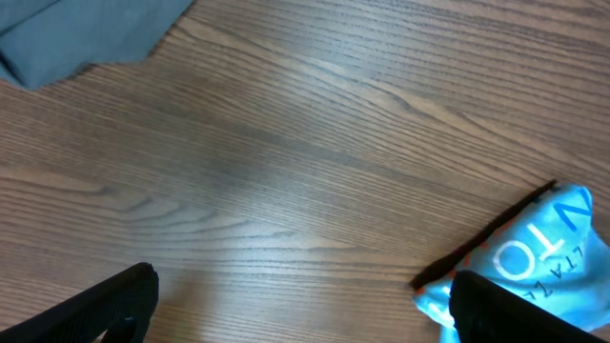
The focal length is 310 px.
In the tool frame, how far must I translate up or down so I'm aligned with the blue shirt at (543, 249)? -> down by 5.3 inches
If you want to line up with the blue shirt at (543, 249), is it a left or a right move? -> right
